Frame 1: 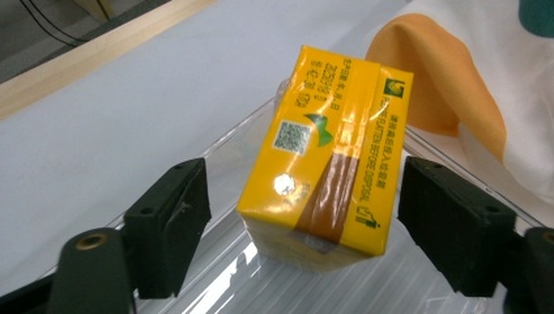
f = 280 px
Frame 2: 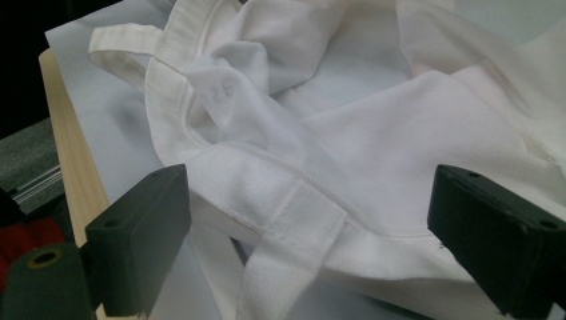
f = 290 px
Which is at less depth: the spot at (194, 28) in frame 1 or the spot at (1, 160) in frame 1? the spot at (1, 160) in frame 1
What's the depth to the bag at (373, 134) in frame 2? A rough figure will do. 0.17 meters
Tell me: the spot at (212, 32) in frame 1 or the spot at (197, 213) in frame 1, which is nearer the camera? the spot at (197, 213) in frame 1
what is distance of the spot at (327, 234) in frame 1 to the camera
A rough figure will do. 0.09 meters
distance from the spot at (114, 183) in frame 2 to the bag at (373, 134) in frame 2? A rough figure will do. 0.20 meters
